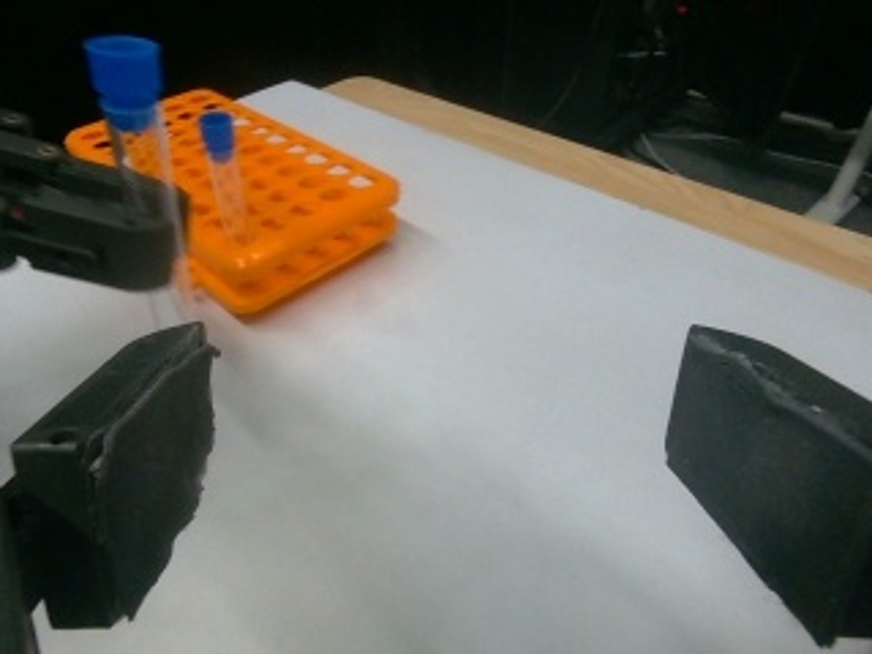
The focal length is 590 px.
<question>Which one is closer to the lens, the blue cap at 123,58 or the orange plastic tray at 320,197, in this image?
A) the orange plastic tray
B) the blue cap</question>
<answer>B</answer>
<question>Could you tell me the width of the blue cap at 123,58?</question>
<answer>1.7cm</answer>
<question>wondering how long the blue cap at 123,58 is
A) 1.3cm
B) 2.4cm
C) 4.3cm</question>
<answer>B</answer>
